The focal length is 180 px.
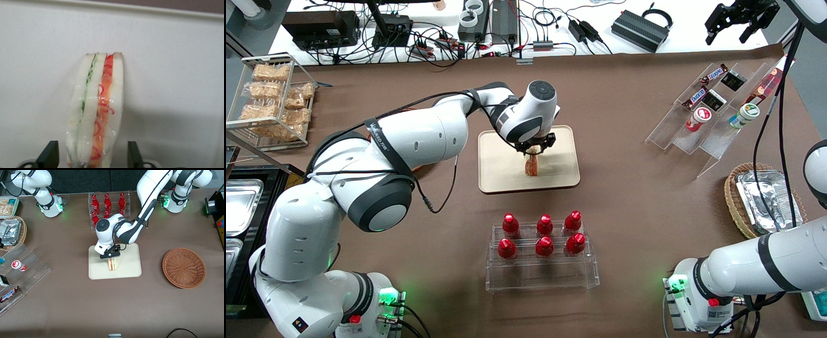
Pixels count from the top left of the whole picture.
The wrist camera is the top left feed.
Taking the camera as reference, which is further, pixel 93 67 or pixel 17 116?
pixel 17 116

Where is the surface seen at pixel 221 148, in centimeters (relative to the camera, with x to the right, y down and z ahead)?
(14.5, 8.5, 23.3)

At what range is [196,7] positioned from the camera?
0.734ft

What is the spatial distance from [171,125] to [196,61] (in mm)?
89

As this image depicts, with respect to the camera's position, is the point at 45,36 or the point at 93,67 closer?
the point at 93,67

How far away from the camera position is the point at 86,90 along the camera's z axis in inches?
6.71

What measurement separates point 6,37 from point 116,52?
0.485 ft

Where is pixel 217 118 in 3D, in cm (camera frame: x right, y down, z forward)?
(13.7, 4.6, 23.1)

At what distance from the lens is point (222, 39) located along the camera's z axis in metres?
0.23

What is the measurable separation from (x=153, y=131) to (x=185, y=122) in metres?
0.04

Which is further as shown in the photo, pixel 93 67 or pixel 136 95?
pixel 136 95

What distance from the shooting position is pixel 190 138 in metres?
0.23

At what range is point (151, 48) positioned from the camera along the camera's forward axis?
0.748ft

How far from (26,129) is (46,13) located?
0.16 m

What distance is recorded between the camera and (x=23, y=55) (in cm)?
23.3

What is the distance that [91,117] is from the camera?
0.508 feet

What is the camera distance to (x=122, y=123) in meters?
0.23
